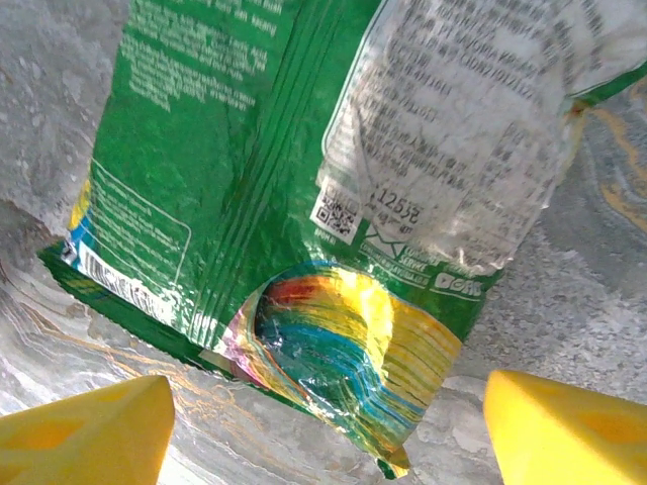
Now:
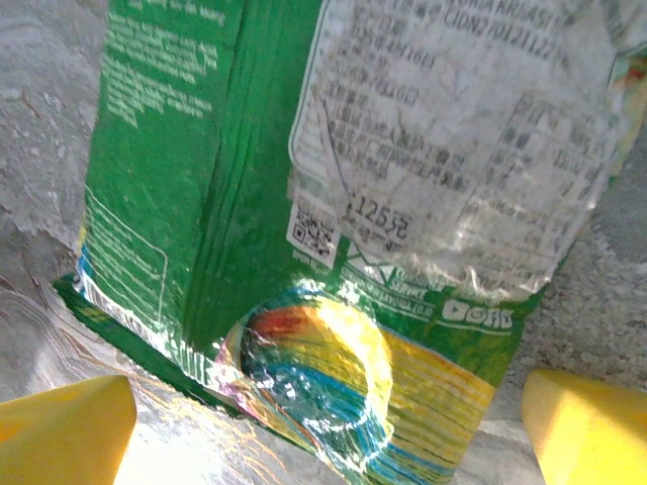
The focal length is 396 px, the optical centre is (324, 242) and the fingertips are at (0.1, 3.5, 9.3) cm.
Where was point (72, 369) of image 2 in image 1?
[32, 344]
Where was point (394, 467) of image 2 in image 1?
[383, 408]
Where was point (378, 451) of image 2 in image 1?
[372, 394]
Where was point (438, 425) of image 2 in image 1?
[420, 372]
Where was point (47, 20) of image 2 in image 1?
out of view
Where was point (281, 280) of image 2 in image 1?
[301, 253]
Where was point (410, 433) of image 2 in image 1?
[400, 378]
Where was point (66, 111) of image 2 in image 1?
[46, 79]
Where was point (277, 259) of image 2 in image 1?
[299, 236]
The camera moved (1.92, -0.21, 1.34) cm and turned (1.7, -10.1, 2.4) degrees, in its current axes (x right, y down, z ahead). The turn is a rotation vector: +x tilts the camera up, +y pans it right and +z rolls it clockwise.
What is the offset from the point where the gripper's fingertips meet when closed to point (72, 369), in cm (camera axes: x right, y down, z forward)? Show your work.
In image 1: (32, 344)
Lens distortion: small
Corrected for the turn = (32, 344) rotated by (-1.7, 10.1, -2.4) degrees = (131, 355)
Shift in x = 131 - 72 = 59 px
Pixels from centre = 131 - 324 = -193 px
Depth = (focal length * move right - pixels from centre * move ahead) / shift = (396 * 1.92 - (-193) * 1.34) / 59 = (760.32 - (-258.62)) / 59 = 1018.94 / 59 = 17.3 cm
Right of the camera ≈ -11.2 cm
Down from the camera ≈ 5.6 cm
Offset = (right, down, depth) - fingertips = (-11.2, 5.6, 17.3) - (0.1, 3.5, 9.3) = (-11.3, 2.1, 8.0) cm
Between the fingers? no
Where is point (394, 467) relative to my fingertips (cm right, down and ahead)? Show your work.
In image 1: (383, 408)
Lens distortion: small
Corrected for the turn = (383, 408) rotated by (-1.7, 10.1, -2.4) degrees = (466, 426)
Shift in x = 466 - 394 = 72 px
Pixels from centre = 466 - 324 = 142 px
Depth = (focal length * move right - pixels from centre * move ahead) / shift = (396 * 1.92 - 142 * 1.34) / 72 = (760.32 - 190.28) / 72 = 570.04 / 72 = 7.9 cm
Right of the camera = (x - centre x) * depth / focal length = (394 - 324) * 7.9 / 396 = 1.4 cm
Down from the camera = (y - centre y) * depth / focal length = (467 - 242) * 7.9 / 396 = 4.5 cm
Offset = (right, down, depth) - fingertips = (1.4, 4.5, 7.9) - (0.1, 3.5, 9.3) = (1.3, 1.0, -1.4) cm
Between the fingers? yes
